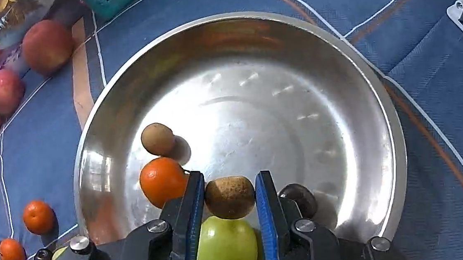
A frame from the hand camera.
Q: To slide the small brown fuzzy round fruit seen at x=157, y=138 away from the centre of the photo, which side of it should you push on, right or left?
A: right
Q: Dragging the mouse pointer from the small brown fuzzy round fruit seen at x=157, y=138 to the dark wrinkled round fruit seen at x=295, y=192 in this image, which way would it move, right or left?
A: right
